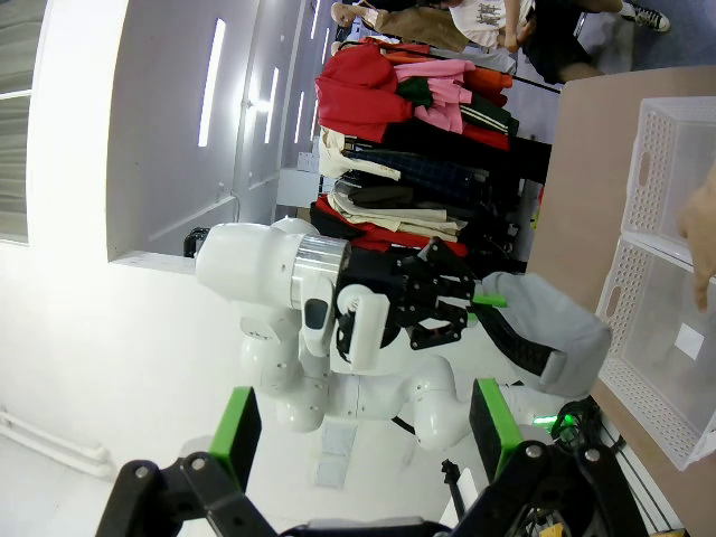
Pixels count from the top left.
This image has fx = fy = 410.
farther from camera: the spot at (113, 128) or the spot at (270, 242)? Answer: The more distant is the spot at (113, 128).
Which one's further back, the spot at (388, 392) or the spot at (642, 201)? Answer: The spot at (388, 392) is further.
Please tell me the depth of the spot at (461, 369) as seen from the camera. (in metres) A rough figure will do. Answer: 2.1 m.
